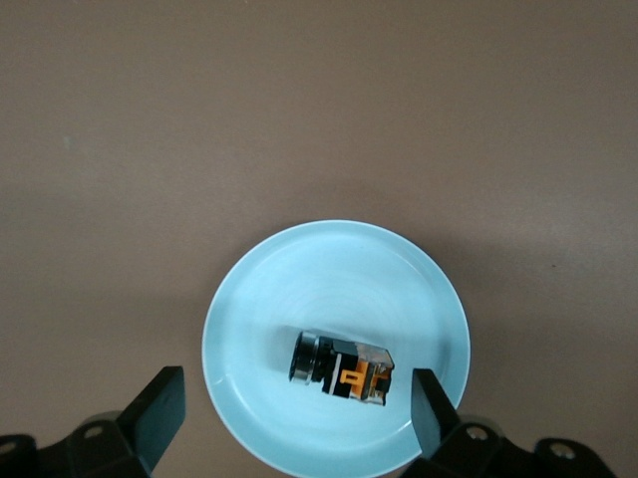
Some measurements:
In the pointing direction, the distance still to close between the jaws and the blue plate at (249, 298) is 0.116 metres.
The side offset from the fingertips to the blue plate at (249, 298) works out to 0.042 metres left.
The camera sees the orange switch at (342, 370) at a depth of 0.250 metres.
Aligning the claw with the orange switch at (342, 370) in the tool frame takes 0.023 metres right and 0.028 metres down.
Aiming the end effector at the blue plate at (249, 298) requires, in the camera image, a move up.
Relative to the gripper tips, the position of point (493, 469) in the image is lower.
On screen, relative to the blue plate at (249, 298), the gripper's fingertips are lower.
